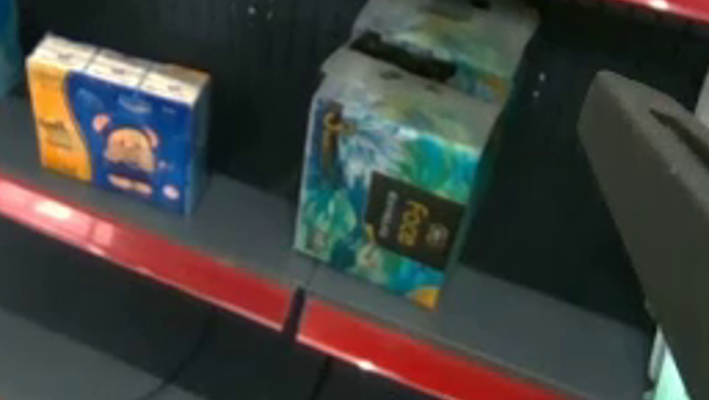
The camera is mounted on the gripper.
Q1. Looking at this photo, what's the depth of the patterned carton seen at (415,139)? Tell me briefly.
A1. Maybe 67.7 cm.

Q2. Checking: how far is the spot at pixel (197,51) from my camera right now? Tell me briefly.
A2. About 92.9 cm from the camera.

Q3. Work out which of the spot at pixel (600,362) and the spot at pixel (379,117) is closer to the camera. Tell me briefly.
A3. The spot at pixel (379,117) is in front.

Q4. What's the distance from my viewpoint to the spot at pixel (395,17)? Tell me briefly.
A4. Roughly 74.7 cm from the viewpoint.

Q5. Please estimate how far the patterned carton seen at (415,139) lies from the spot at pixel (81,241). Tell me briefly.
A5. Close to 32.4 cm.

